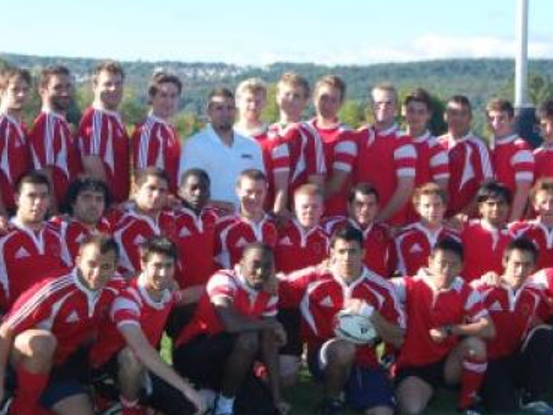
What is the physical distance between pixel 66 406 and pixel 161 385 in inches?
18.3

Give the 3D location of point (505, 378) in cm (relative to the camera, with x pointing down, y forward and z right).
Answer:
(92, 659, 123)

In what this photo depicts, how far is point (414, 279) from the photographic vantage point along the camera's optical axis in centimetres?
655

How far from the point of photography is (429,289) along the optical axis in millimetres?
6464

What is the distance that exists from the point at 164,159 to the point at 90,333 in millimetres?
1592

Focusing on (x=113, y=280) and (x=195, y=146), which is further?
(x=195, y=146)

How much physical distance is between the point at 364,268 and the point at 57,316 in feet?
5.64

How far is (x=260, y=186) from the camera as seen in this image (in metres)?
6.54

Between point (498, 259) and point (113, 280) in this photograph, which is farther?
point (498, 259)

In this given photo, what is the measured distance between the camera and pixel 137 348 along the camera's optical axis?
558 centimetres

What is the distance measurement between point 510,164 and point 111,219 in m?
2.72

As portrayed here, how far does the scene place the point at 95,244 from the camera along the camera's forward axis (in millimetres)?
5542

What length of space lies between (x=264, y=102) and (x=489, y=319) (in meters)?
1.89

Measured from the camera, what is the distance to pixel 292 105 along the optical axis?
23.8 feet

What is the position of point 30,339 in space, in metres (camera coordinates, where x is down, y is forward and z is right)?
(0.61, 5.48, -1.13)

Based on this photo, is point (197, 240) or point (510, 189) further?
point (510, 189)

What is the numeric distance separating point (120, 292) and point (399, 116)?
2.77 m

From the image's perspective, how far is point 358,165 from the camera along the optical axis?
7485 mm

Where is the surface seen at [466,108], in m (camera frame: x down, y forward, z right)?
(-0.62, 7.72, 1.20)

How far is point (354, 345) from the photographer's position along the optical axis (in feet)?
20.3

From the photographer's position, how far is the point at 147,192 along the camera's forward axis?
6363 millimetres
